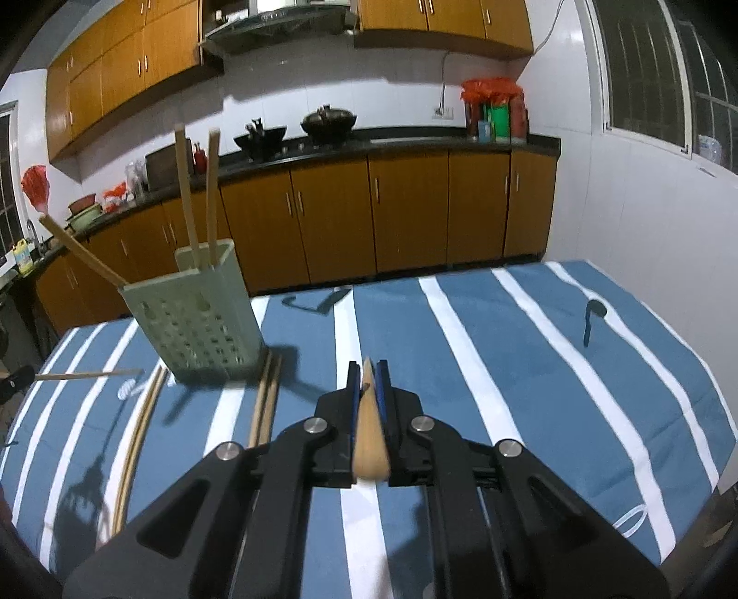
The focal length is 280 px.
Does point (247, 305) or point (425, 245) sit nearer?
point (247, 305)

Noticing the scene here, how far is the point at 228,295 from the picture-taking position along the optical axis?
0.237 meters

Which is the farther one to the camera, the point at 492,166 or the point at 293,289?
the point at 293,289

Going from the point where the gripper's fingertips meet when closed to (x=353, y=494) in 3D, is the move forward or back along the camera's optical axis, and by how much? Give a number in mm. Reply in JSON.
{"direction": "forward", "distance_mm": 57}

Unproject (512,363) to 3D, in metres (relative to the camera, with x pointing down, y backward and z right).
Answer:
(0.071, -0.286, 0.165)

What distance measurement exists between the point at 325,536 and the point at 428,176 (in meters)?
1.491

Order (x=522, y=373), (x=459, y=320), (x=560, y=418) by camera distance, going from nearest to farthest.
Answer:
(x=560, y=418) → (x=522, y=373) → (x=459, y=320)

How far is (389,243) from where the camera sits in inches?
60.78

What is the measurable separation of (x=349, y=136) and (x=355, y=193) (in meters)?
0.615

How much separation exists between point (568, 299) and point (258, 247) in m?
1.443

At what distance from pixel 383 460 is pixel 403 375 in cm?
23.4

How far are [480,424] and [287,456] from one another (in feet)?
0.728

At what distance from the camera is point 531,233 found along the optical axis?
1.585m

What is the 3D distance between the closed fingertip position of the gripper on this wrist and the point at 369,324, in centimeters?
24.0

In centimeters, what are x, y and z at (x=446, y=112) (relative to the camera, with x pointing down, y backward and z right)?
(-133.0, -162.9, 55.8)

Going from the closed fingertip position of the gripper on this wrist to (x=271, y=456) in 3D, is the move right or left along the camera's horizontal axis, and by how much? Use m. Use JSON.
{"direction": "left", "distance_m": 0.025}

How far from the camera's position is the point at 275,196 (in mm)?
1315

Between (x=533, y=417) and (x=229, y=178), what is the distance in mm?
1509

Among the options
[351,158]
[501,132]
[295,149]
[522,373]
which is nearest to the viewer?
[522,373]

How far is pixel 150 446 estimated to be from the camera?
210mm

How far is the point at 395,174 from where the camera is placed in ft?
4.363

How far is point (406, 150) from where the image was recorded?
4.149 ft

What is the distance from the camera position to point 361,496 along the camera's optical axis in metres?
0.185

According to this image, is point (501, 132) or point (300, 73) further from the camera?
point (501, 132)

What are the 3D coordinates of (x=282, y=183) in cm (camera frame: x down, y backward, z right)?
(-58.4, -128.2, -41.9)

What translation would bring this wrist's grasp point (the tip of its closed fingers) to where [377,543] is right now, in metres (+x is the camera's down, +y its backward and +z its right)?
(0.141, -0.020, 0.006)

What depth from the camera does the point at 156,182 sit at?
1528 mm
